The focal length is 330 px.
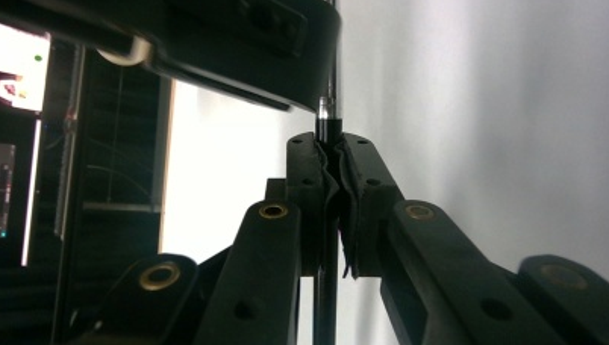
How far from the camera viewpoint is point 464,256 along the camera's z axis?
6.1 cm

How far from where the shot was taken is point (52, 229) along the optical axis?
1.343m

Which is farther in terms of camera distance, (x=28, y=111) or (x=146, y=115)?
(x=146, y=115)

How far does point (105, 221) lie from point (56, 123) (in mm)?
470

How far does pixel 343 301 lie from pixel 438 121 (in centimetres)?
9.3

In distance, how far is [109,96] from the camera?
1.576 metres

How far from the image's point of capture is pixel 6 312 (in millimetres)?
1240

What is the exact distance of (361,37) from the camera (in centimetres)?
15.8

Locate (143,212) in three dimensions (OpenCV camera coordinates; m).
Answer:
(-0.785, 0.195, 1.589)

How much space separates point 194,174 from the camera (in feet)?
1.127

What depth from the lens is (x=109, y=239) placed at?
1487 millimetres

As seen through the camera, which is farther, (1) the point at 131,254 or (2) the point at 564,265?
(1) the point at 131,254

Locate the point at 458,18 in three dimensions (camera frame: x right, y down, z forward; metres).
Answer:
(0.055, -0.056, 0.119)

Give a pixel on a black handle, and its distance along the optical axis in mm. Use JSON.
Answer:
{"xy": [327, 126], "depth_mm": 108}

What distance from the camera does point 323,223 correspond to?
8.7 cm

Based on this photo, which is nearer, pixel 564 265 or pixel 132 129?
pixel 564 265

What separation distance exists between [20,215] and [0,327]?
418mm

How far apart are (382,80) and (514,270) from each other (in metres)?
0.089
